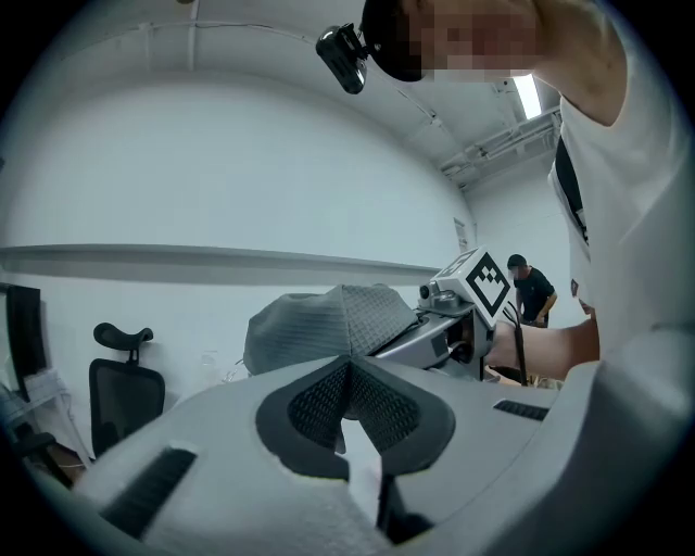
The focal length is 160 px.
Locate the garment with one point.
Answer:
(325, 325)

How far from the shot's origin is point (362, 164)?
116.5 centimetres

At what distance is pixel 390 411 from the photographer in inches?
2.61

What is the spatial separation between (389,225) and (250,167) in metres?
0.988

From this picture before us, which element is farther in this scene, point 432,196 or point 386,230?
point 432,196

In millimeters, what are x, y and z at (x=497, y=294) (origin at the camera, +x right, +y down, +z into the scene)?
(158, 20, 138)

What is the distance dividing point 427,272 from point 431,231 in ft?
1.363

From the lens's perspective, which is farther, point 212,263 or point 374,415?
point 212,263

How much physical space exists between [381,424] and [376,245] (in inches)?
42.16

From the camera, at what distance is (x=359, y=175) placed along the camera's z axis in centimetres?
112.9

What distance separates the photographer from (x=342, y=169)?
105.0cm

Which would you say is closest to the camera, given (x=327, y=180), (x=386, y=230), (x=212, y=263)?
(x=212, y=263)

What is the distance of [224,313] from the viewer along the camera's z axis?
0.710 m

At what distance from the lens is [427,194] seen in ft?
5.412

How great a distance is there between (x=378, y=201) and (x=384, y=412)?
1.300 metres

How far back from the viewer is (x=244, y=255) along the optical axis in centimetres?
76.8

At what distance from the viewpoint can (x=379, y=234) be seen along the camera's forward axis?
1.129 meters

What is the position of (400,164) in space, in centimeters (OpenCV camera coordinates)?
(53.6, -114.6, 146.8)
